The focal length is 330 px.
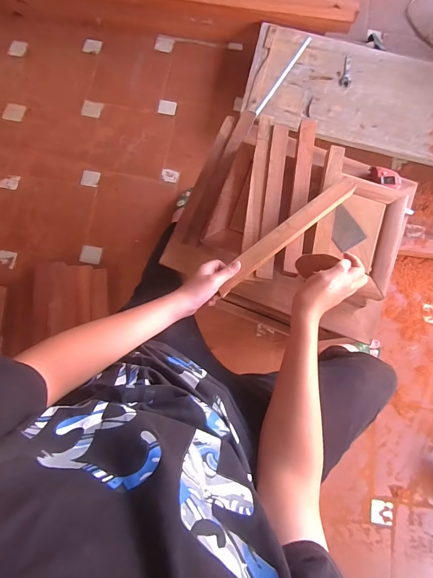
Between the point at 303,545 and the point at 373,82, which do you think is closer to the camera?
the point at 303,545

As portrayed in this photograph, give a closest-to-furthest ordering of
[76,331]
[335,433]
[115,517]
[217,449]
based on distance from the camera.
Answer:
[115,517]
[217,449]
[76,331]
[335,433]

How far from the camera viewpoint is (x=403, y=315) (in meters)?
1.183

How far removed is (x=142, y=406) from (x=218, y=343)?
82.8 cm

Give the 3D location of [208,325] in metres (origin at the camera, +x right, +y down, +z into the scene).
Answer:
(-0.027, 0.128, 1.171)

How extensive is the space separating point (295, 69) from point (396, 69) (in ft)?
1.346

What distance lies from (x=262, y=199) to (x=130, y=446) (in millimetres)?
504

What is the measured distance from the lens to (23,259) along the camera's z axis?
122.0cm

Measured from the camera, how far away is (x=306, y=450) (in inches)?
16.87

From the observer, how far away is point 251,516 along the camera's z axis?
29.0cm

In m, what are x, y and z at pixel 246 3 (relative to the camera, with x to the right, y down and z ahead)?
(0.124, -1.163, 1.319)

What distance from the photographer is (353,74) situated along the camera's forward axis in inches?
49.85

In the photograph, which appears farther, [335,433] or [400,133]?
[400,133]

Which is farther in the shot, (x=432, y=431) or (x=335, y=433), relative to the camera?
(x=432, y=431)

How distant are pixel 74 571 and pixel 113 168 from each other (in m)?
1.300

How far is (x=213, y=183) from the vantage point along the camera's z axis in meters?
0.738

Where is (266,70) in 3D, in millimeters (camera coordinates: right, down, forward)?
(193, -843, 1249)

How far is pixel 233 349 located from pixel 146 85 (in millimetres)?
1162

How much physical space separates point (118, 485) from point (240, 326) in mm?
911

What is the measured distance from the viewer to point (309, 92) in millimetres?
1241

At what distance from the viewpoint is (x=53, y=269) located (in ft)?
3.851

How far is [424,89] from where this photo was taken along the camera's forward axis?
1.254 m

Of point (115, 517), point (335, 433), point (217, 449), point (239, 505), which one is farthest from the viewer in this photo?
point (335, 433)
